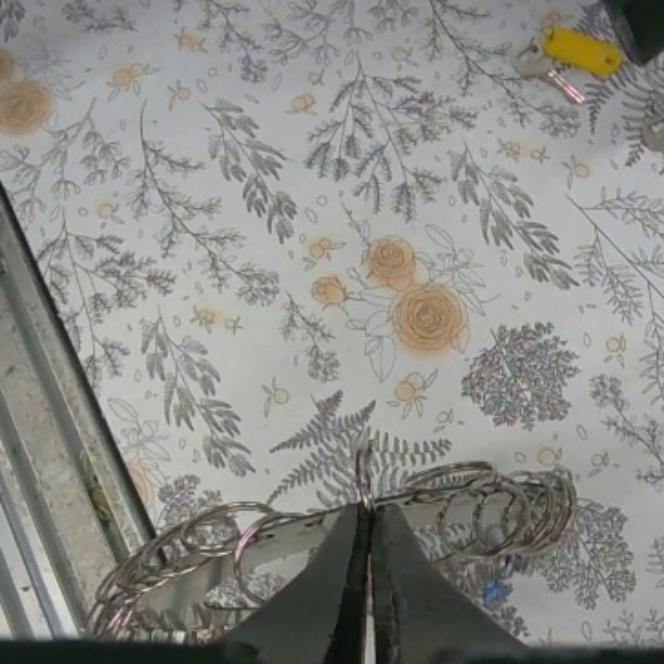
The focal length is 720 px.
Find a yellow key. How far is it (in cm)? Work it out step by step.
Location: (571, 48)
Edge pixels: (544, 39), (620, 64)
Apparent size = sqrt((620 - 544)^2 + (64 - 39)^2) = 80 px
Real size: about 4.8 cm
Depth = focal length * real size / apparent size = 720 * 4.8 / 80 = 43.2 cm
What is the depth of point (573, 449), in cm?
36.9
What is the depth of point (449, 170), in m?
0.414
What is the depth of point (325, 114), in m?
0.428
